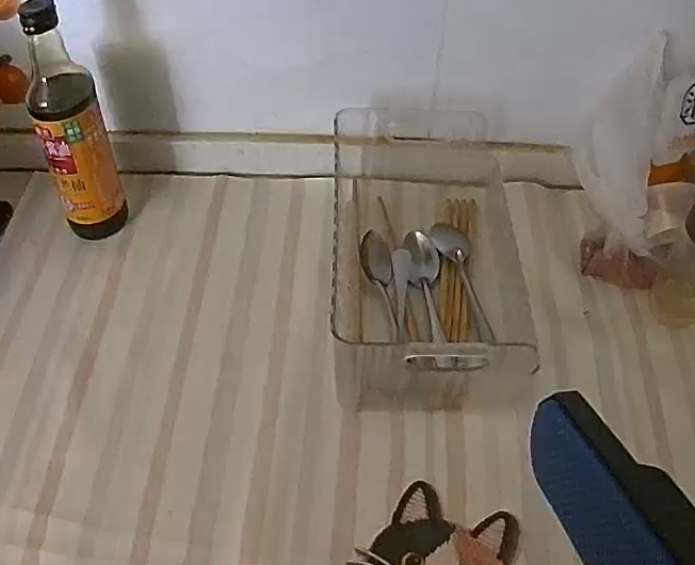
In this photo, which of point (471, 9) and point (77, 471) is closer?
point (77, 471)

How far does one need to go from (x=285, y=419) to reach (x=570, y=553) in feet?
0.78

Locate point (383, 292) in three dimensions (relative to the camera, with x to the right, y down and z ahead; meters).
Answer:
(0.031, 0.009, 0.562)

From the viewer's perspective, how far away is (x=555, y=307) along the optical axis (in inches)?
22.18

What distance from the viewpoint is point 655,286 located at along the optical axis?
22.04 inches

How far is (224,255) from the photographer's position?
0.59 m

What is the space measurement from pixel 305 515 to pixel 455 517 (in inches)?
4.18

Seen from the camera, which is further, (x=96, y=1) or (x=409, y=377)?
(x=96, y=1)

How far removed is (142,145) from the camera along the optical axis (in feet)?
2.08

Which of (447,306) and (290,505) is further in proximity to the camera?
(447,306)

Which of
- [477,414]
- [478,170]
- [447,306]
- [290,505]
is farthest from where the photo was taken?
[478,170]

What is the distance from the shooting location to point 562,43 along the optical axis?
53.9 cm

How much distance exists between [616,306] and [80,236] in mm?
509

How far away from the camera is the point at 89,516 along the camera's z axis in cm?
42.9

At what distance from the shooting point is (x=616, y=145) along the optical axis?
519mm

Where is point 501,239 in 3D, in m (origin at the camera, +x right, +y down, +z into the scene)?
(0.146, -0.038, 0.607)

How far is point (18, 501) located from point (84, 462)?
0.06 meters

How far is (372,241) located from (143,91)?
0.864 ft

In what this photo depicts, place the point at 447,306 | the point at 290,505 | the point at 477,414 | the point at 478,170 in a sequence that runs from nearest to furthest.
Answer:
the point at 290,505 → the point at 477,414 → the point at 447,306 → the point at 478,170

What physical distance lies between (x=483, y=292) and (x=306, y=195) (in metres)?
0.20

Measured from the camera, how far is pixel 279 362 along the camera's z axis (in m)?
0.52

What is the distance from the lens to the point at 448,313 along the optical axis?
21.58 inches

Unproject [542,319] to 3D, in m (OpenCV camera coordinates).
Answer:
(0.170, 0.034, 0.556)
